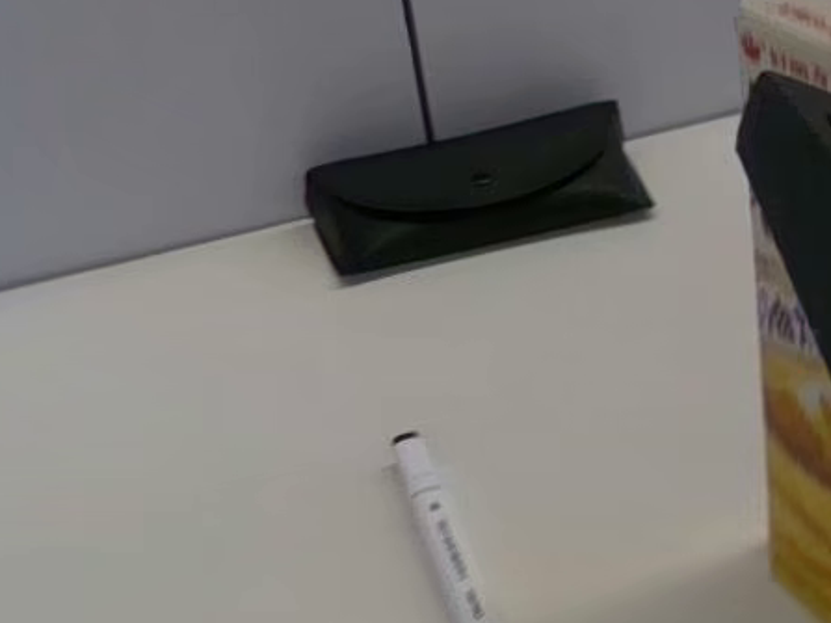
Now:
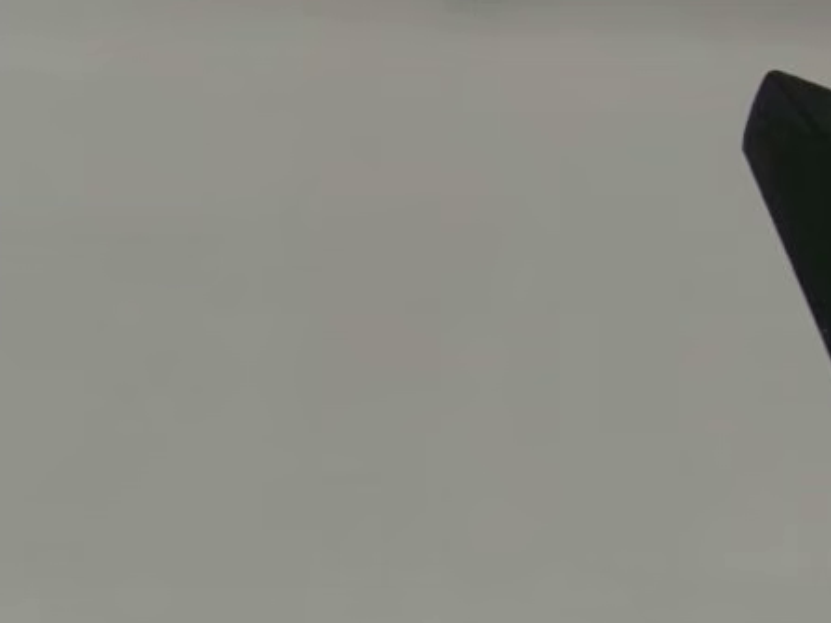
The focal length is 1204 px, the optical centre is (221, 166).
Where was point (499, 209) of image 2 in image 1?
out of view
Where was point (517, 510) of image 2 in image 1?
out of view
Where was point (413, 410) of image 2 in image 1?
out of view
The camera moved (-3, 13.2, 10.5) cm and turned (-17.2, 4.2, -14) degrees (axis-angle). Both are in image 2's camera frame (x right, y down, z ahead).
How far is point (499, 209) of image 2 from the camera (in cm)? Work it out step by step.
In image 1: out of view, so can't triangulate
Estimated depth ~ 24.7 cm
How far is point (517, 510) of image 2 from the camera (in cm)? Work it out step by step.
In image 1: out of view, so can't triangulate
Estimated depth ~ 19.6 cm
